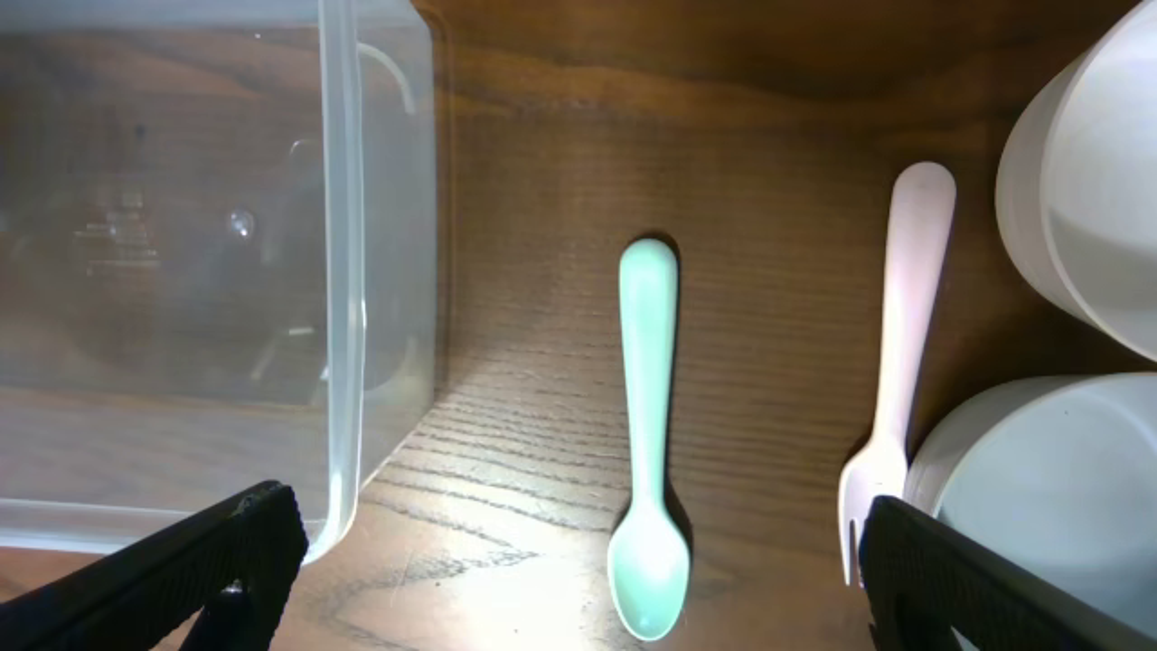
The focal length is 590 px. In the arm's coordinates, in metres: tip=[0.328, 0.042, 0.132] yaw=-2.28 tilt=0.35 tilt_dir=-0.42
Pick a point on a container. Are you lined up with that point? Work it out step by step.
Container: pixel (219, 210)
Spot straight below the gripper: (611, 374)
Offset right in the image ~ -0.168 m
Offset up in the image ~ 0.067 m
Image right, in the arm's axes = (cos(yaw), sin(yaw)) = (cos(-2.28), sin(-2.28)) = (-0.651, -0.759)
Image up, in the arm's axes = (-sin(yaw), cos(yaw)) = (0.759, -0.651)
Move = offset right * image right + offset up * image up = -0.168 * (-0.651, -0.759) + 0.067 * (0.759, -0.651) = (0.160, 0.084) m
Target = tip + move = (0.328, 0.042) + (0.160, 0.084) = (0.488, 0.126) m
Distance to move = sqrt(0.160**2 + 0.084**2) = 0.181 m
Lined up (within 0.02 m)? 0.181 >= 0.02, so no
